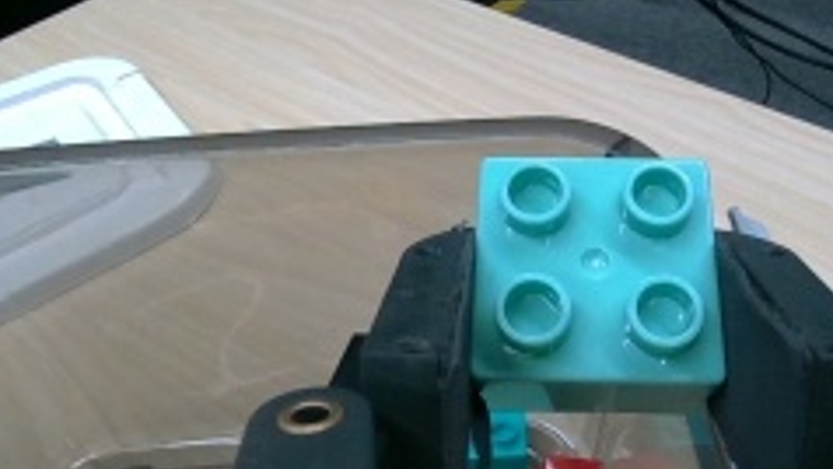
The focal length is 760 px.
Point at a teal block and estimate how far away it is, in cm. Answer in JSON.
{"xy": [596, 337], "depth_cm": 9.5}
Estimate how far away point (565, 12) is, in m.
1.709
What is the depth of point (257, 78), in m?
0.458
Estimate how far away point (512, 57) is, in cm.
47.3
